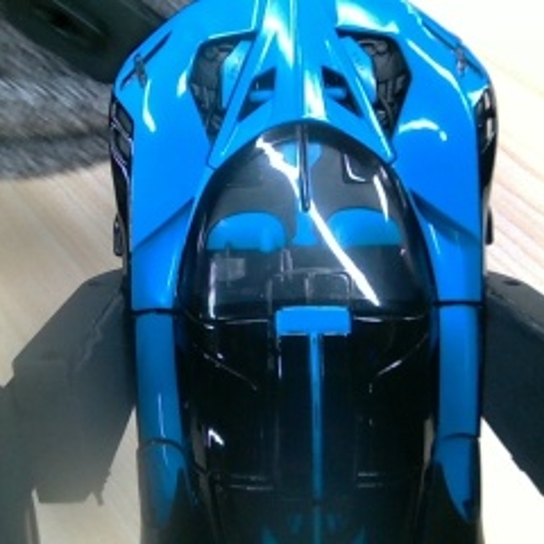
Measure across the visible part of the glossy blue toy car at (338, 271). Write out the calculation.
Physical size ~ 5.5 cm
Endpoints: (125, 271), (483, 271)
Size in pixels = 483 - 125 = 358 px
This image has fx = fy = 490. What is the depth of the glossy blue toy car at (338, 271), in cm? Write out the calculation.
Distance = focal length * physical size / size in pixels = 490 * 5.5 / 358 = 7.5 cm
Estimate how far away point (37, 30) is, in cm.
12.3
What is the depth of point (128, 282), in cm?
7.9
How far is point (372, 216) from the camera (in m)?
0.073
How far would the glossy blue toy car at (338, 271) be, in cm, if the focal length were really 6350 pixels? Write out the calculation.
Distance = focal length * physical size / size in pixels = 6350 * 5.5 / 358 = 97.6 cm
